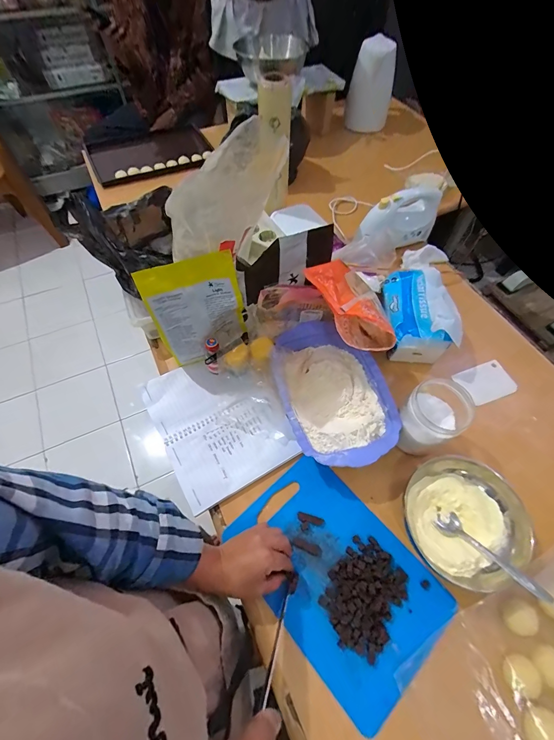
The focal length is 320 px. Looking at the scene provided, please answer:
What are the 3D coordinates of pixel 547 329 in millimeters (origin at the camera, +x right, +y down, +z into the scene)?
(1369, -206, 1615)

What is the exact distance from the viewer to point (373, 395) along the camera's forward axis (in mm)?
563

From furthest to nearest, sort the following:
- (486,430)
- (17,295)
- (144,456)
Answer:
1. (17,295)
2. (144,456)
3. (486,430)

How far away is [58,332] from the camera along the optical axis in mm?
1662

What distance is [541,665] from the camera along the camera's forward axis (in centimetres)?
41.1

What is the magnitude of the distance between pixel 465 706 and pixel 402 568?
0.159m

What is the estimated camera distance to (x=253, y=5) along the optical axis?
1027mm

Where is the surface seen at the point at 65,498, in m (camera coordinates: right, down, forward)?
(-0.189, 0.115, 0.285)

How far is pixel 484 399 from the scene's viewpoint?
0.610m

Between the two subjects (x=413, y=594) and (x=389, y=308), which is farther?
(x=389, y=308)

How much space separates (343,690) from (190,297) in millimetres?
584

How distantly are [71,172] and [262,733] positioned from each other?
2468 millimetres

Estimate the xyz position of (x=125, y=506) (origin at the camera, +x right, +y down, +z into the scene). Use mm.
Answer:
(-158, 143, 333)

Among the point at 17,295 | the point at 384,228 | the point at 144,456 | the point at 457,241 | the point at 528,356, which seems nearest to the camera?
the point at 528,356

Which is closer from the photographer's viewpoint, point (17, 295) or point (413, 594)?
point (413, 594)

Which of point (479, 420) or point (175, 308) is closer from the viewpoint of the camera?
point (175, 308)

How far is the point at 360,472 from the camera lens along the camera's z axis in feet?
1.760

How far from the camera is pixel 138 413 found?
1391 millimetres

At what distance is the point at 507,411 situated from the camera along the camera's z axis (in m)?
0.600

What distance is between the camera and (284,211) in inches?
30.95

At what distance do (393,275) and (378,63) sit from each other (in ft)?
2.753

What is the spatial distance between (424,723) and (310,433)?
38.0cm

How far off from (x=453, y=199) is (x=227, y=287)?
0.830 meters
